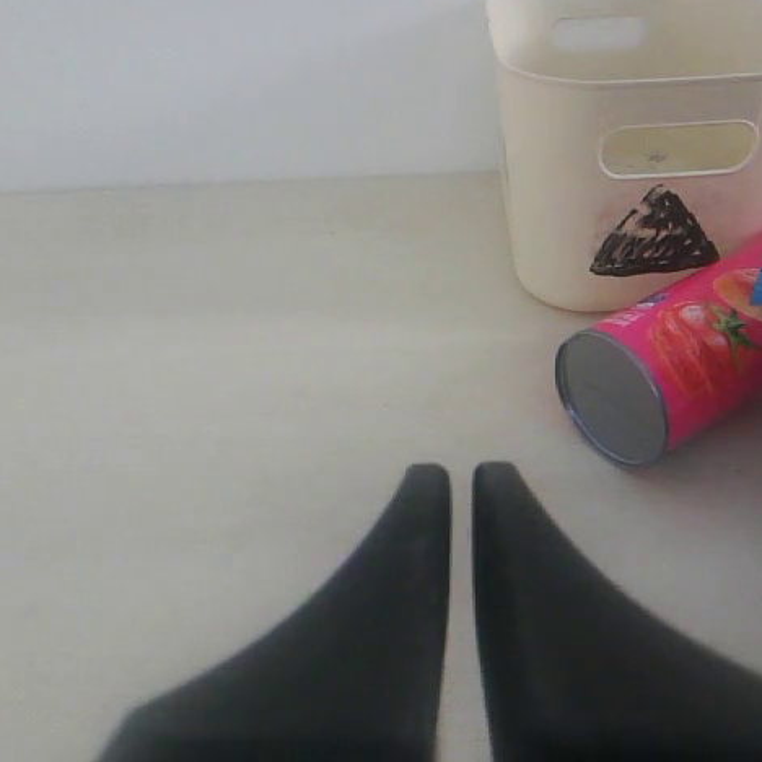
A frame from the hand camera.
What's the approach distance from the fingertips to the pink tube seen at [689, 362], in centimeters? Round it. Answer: Roughly 22 centimeters.
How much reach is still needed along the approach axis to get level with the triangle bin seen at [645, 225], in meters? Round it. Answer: Roughly 0.34 meters.
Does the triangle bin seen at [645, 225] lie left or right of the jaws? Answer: Right.
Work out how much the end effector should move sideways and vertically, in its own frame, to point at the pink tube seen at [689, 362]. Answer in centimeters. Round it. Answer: 10 centimeters to the right, then 6 centimeters down.
